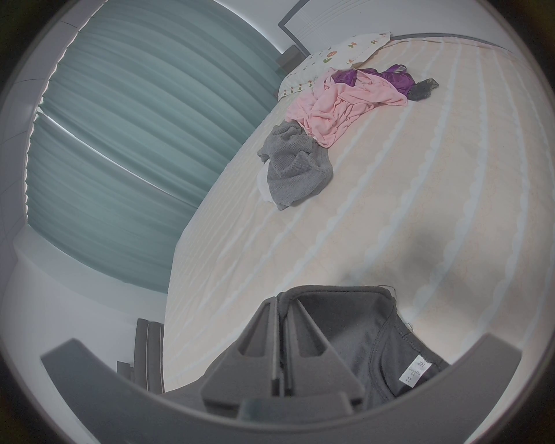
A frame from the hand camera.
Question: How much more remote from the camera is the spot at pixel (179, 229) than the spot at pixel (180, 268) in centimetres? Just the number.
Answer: 70.9

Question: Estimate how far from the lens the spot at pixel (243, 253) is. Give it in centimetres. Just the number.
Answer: 36.1

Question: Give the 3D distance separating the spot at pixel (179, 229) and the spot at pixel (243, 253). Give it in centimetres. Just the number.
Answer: 152.2

